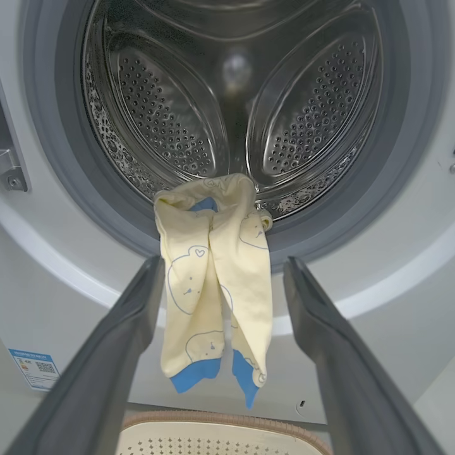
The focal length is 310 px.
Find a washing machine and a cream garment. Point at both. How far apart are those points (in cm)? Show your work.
Washing machine: at (411, 115), depth ≈ 23.4 cm
Cream garment: at (212, 225), depth ≈ 33.7 cm
Gap across the image ≈ 18.0 cm
Depth gap = 33.7 − 23.4 = 10.3 cm
Straight-line distance = √(gap across the image² + depth gap²) = √(18.0² + 10.3²) = 20.7 cm
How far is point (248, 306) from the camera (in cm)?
31.2
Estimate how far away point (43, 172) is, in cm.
28.4
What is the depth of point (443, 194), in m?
0.269
